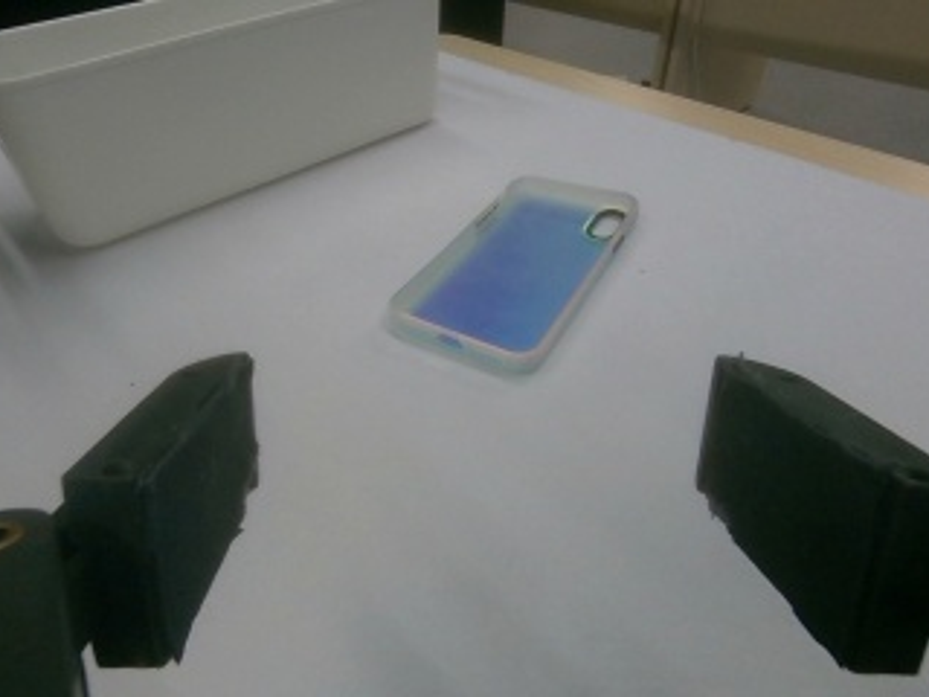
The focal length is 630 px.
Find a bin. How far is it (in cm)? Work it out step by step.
Location: (198, 123)
Opposite edges: (0, 147), (435, 57)
Apparent size = √((435 - 0)² + (147 - 57)²) = 444 px
Actual size ≈ 25.7 cm
Distance = focal length × actual size / apparent size = 630 × 25.7 / 444 = 36.5 cm
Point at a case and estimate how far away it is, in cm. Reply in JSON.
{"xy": [515, 268], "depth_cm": 31.5}
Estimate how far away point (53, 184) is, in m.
0.32
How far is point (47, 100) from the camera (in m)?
0.29
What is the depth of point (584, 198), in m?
0.36
